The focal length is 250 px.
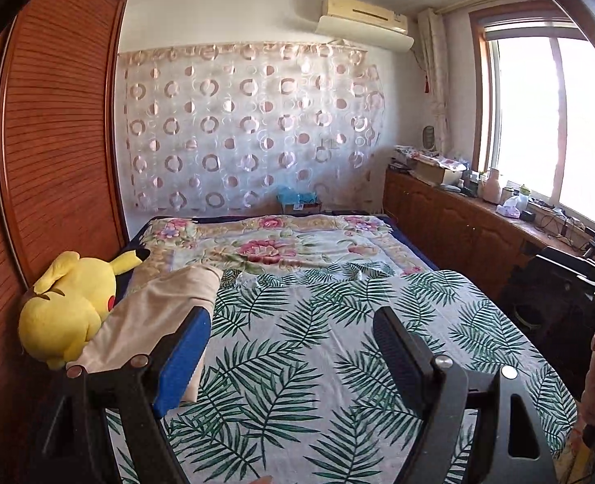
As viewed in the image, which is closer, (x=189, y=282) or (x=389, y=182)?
(x=189, y=282)

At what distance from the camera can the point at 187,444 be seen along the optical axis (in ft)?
0.58

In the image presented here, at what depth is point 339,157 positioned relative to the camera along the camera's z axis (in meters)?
2.10

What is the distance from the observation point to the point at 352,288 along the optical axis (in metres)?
0.45

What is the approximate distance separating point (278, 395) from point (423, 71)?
9.116ft

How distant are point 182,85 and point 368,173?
1.80m

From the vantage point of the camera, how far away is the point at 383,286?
18.15 inches

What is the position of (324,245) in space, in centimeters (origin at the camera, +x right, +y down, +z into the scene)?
(13.2, 1.8, 123.0)

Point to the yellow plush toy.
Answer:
[69,302]

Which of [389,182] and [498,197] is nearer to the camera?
[498,197]

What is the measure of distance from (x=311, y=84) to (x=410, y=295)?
77.31 inches

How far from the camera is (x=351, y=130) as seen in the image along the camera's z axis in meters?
2.01

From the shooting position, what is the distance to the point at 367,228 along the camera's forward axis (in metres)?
1.47

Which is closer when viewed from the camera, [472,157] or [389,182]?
[472,157]

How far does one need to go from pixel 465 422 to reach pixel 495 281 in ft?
4.47

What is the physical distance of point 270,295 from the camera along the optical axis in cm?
42.3

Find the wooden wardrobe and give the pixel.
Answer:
[53,155]

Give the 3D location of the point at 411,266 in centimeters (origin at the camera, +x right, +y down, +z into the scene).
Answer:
(51.4, 11.1, 105.7)

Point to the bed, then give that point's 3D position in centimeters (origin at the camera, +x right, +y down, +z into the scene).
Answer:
[318, 340], at (2.9, 13.7, 33.3)

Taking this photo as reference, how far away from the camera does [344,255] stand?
1.15 meters
